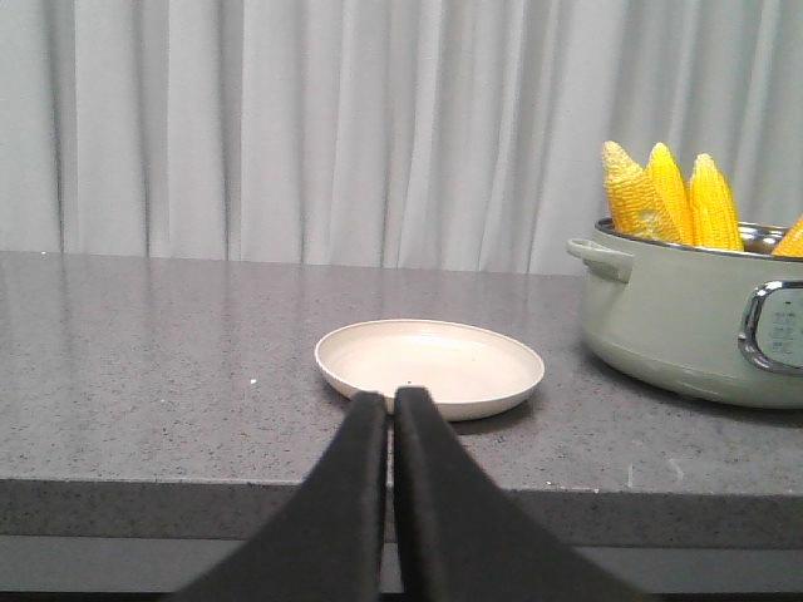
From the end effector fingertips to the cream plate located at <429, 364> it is 0.448 m.
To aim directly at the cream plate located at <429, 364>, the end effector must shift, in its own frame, down.
